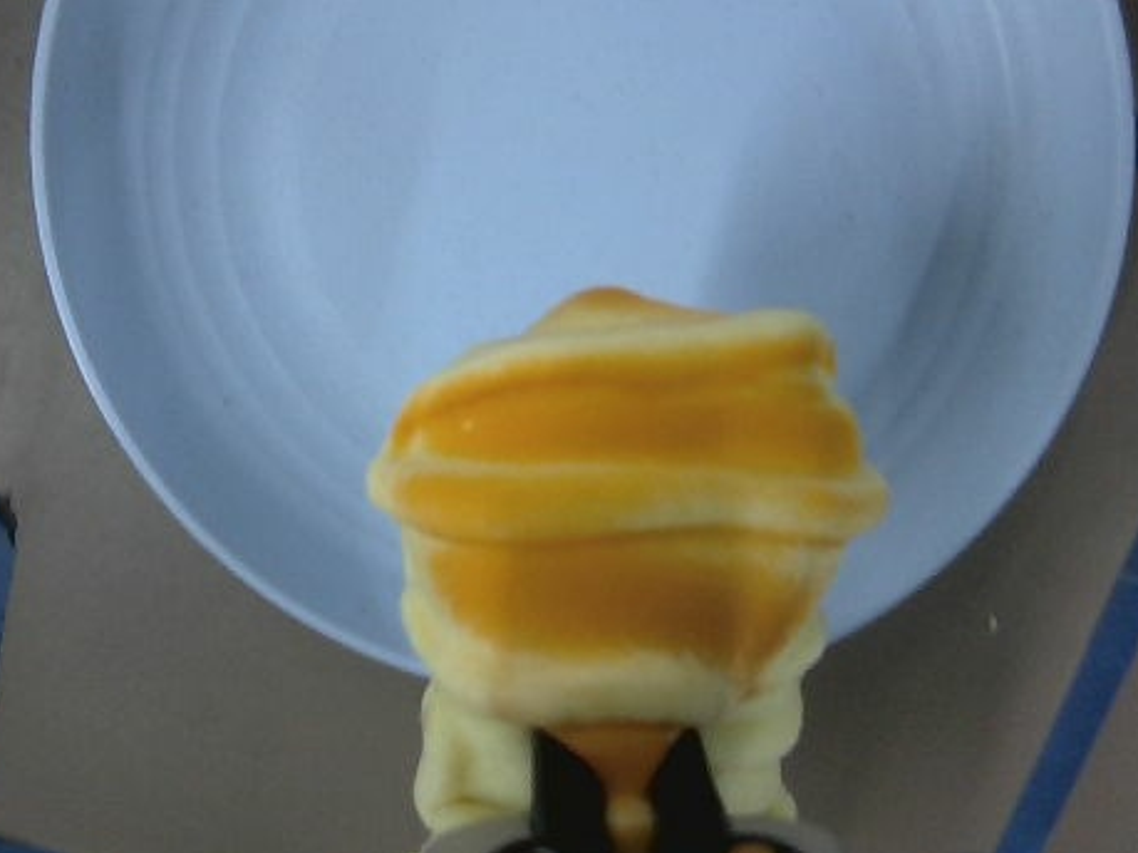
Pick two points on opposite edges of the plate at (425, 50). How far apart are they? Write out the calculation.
Real size ≈ 20.2 cm
Edges: (38, 215), (1126, 215)
Size in the image = 1126 − 38 = 1088 px
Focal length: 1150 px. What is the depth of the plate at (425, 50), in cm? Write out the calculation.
Distance from the camera = focal length × real size / size in the image = 1150 × 20.2 / 1088 = 21.4 cm
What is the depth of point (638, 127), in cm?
22.9
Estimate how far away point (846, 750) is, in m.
0.258
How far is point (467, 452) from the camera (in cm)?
14.5
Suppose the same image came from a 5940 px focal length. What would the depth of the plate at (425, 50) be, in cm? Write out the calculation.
Distance from the camera = focal length × real size / size in the image = 5940 × 20.2 / 1088 = 110.3 cm
